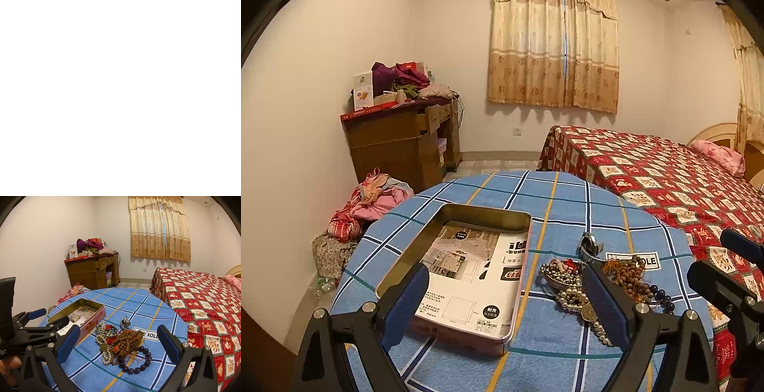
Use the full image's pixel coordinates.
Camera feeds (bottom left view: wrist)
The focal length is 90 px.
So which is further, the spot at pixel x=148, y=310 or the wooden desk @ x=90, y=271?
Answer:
the wooden desk @ x=90, y=271
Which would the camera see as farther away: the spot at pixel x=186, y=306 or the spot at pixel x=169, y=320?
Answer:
the spot at pixel x=186, y=306
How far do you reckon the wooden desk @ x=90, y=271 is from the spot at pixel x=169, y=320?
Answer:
1232 mm
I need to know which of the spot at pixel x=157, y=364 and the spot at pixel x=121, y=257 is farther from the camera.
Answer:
the spot at pixel x=121, y=257
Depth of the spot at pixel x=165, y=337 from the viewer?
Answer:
81 mm
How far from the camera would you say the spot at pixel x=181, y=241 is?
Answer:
1412 mm
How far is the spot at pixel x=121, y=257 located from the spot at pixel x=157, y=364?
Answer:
2295 mm
